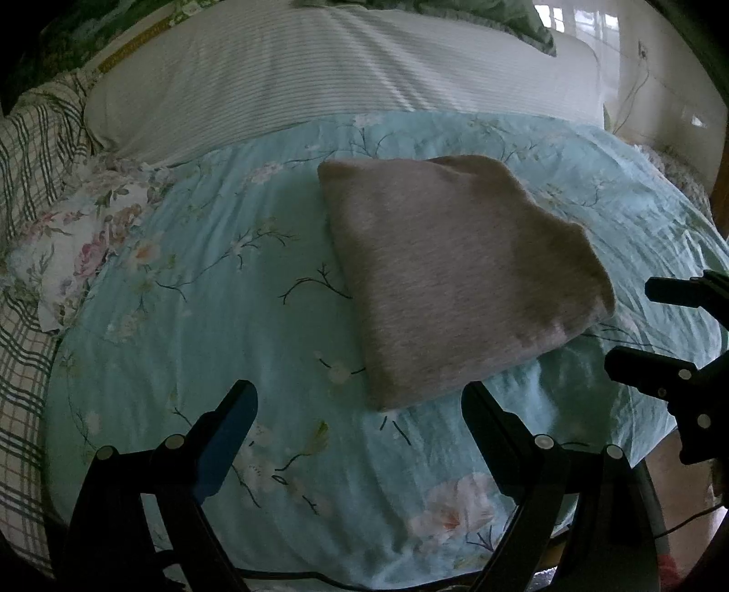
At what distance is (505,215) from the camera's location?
23.8 cm

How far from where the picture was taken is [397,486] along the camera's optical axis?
15.8 centimetres

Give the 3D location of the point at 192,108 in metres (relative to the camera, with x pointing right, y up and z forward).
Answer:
(-0.361, 0.425, 0.414)

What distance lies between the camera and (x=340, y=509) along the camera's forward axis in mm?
151

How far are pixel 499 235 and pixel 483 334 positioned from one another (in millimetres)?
99

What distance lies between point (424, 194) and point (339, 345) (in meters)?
0.173

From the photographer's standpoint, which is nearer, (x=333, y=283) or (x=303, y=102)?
(x=333, y=283)

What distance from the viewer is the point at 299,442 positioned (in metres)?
0.182

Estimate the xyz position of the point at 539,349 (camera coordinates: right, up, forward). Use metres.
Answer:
(0.136, -0.034, 0.180)

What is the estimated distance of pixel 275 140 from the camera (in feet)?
1.566

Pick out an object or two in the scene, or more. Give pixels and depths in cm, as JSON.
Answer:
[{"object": "floral bedspread", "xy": [191, 345], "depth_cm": 25.0}]

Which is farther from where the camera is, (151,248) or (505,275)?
(151,248)

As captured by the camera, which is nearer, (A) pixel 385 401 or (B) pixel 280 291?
(A) pixel 385 401

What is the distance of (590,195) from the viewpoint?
1.005 feet

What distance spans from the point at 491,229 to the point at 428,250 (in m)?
0.068

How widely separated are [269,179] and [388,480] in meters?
0.436

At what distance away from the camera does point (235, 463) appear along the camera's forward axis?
17.3cm

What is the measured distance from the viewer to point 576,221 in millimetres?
280
